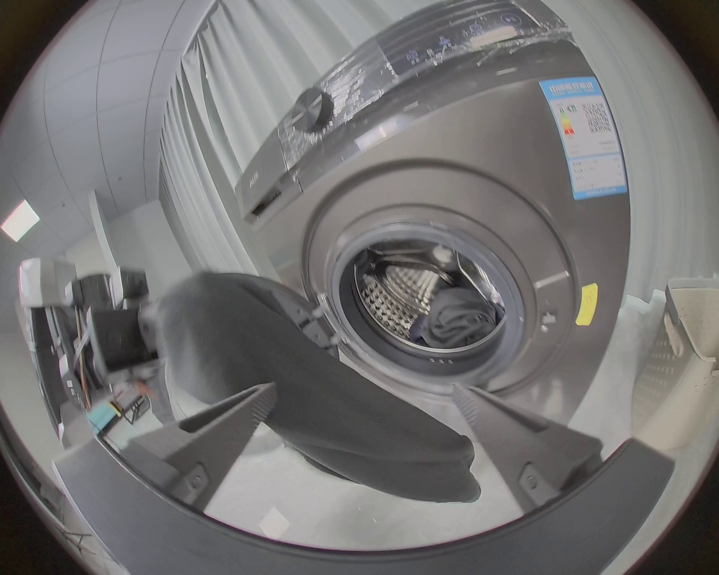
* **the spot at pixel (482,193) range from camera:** 166 millimetres.
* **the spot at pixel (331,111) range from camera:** 178 millimetres.
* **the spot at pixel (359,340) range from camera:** 419 millimetres.
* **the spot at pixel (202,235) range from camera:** 1672 millimetres.
